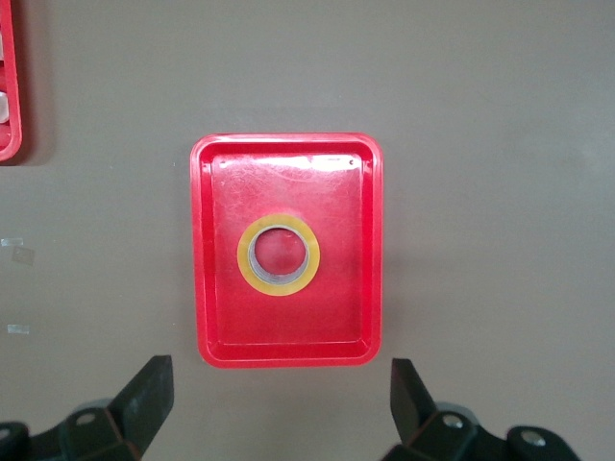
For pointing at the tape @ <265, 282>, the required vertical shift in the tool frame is down.
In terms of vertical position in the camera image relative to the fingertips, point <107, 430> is further down.
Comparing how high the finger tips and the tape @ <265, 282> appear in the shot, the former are lower.
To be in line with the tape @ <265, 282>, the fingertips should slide 4.6 cm to the left.
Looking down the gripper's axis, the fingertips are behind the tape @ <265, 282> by 33.5 cm.
